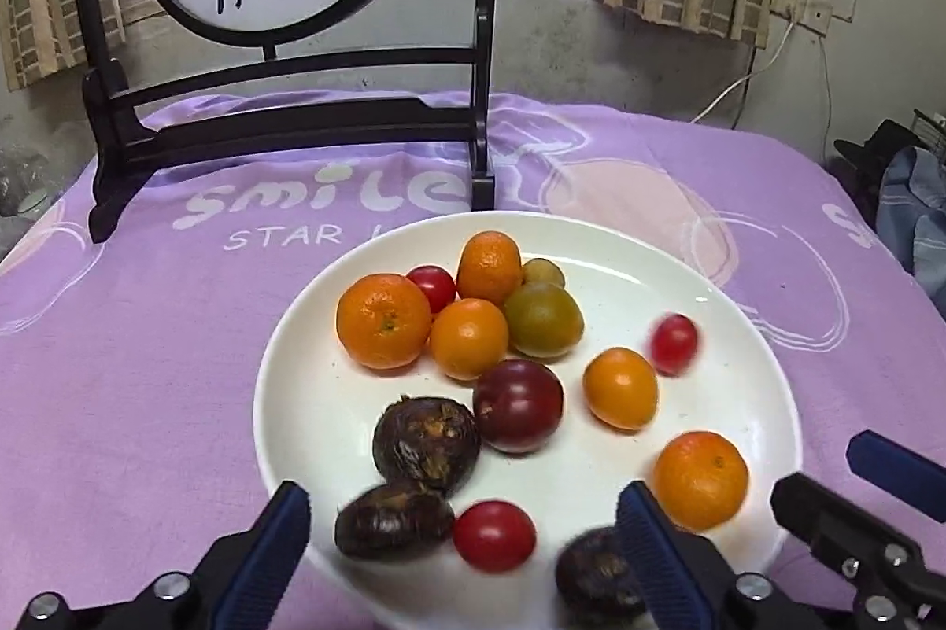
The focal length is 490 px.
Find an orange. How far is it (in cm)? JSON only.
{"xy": [383, 318], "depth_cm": 21.3}
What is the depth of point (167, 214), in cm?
34.4
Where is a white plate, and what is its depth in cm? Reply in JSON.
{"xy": [318, 406], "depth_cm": 21.9}
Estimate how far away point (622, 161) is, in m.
0.385
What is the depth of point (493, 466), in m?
0.208
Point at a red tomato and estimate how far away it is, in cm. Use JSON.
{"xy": [493, 534], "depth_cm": 15.9}
